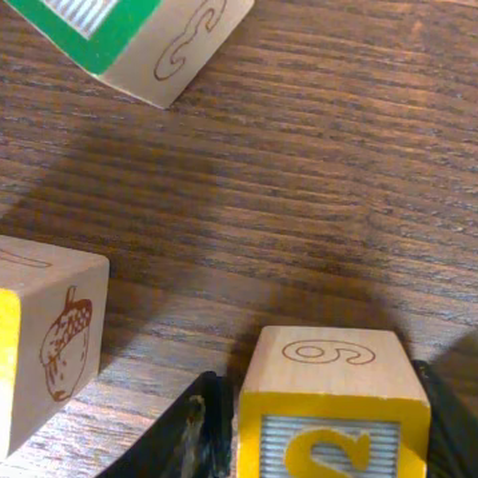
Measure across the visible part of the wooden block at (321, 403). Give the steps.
Physical span ~ 3.0 cm
Edge pixels: (241, 403), (429, 403)
Apparent span = 429 - 241 = 188 px
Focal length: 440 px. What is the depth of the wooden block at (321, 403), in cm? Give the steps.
Distance = focal length * physical span / apparent span = 440 * 3.0 / 188 = 7.0 cm
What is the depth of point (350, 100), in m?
0.09
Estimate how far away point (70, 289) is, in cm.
8.4
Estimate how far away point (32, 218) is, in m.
0.10
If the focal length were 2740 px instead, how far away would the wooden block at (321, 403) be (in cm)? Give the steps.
Distance = focal length * physical span / apparent span = 2740 * 3.0 / 188 = 43.7 cm
